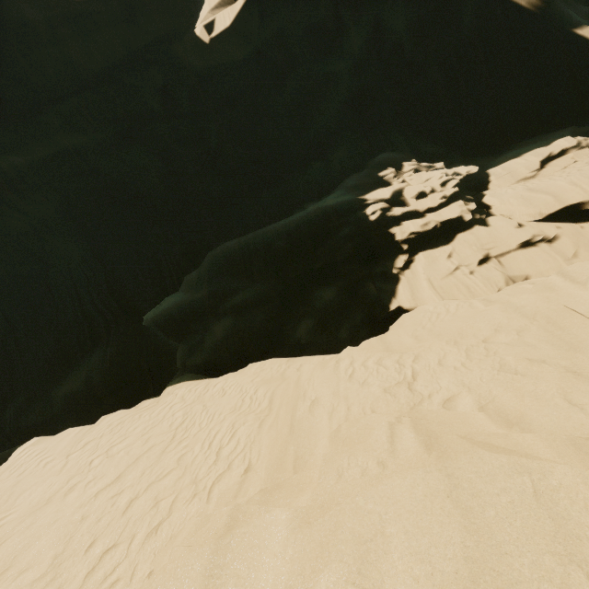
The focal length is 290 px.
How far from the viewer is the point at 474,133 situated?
18.4 metres

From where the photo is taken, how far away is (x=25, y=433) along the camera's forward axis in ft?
69.9

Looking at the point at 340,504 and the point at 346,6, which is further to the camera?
the point at 346,6

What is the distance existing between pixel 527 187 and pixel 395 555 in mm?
16776

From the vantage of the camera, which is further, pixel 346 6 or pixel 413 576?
pixel 346 6

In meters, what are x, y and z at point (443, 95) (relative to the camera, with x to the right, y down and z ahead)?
(9.29, -12.45, 18.41)

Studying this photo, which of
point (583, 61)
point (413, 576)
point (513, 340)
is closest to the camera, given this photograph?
point (413, 576)

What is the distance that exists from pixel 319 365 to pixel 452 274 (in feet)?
26.5

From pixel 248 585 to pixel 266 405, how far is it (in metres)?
6.11

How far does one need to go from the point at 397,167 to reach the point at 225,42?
42.3ft

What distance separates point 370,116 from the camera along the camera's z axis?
754 inches

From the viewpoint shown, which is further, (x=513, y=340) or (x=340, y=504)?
(x=513, y=340)

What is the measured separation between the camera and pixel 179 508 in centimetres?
560

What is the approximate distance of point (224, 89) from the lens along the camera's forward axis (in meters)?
19.0

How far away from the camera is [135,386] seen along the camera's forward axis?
20.1 metres

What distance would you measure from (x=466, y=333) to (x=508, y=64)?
65.6 ft

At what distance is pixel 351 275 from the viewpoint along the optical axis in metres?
14.8

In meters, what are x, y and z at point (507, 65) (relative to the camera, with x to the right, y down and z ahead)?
(12.40, -13.31, 17.14)

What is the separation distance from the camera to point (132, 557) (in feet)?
16.6

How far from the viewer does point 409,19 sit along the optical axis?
57.0 ft

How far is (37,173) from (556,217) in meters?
28.1

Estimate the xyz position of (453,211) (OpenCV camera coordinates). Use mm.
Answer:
(7345, -3853, 13625)

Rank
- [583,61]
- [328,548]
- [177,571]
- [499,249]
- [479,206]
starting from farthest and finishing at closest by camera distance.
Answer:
[583,61]
[479,206]
[499,249]
[177,571]
[328,548]
